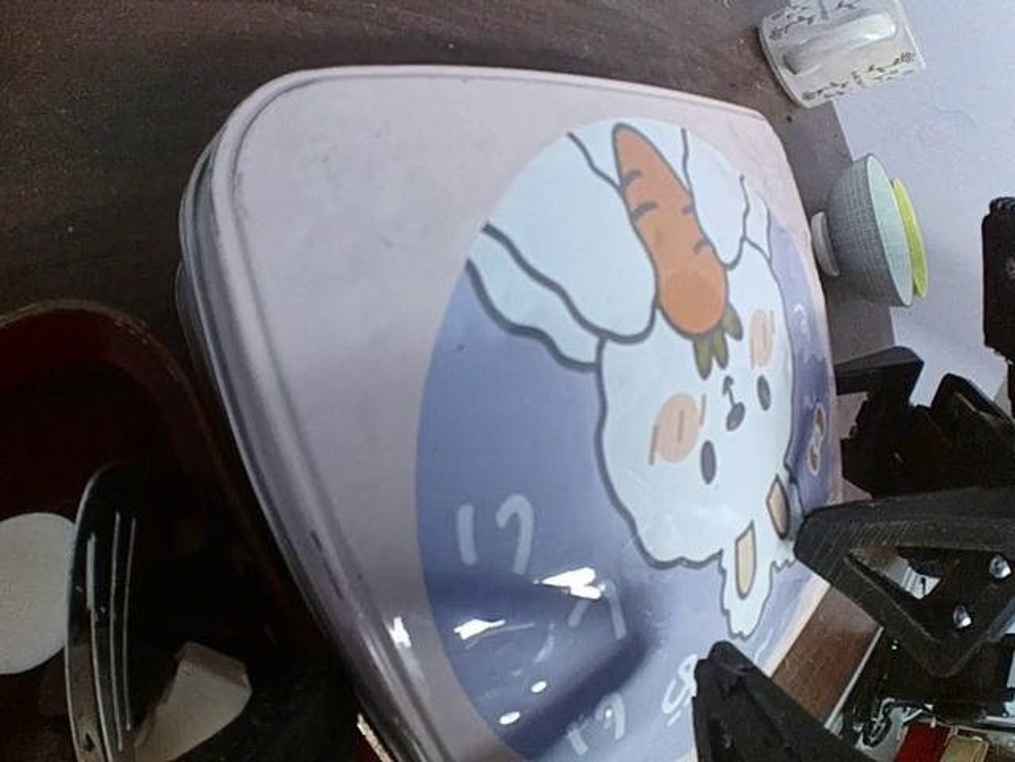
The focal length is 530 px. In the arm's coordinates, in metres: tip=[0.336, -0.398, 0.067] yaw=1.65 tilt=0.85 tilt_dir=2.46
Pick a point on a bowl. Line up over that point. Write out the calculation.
Bowl: at (861, 246)
Where the gripper would land: (526, 674)
Offset right in the image ~ 0.271 m
Offset up in the image ~ 0.177 m
Image right, in the arm's axes = (cos(yaw), sin(yaw)) = (cos(1.65), sin(1.65)) = (-0.079, 0.997)
Image up, in the arm's axes = (-sin(yaw), cos(yaw)) = (-0.997, -0.079)
Move = offset right * image right + offset up * image up = 0.271 * (-0.079, 0.997) + 0.177 * (-0.997, -0.079) = (-0.198, 0.256) m
Target = tip + move = (0.336, -0.398) + (-0.198, 0.256) = (0.138, -0.142) m
Length of the move = sqrt((-0.198)**2 + 0.256**2) = 0.324 m
Lined up before moving (within 0.02 m)? 0.324 >= 0.02, so no
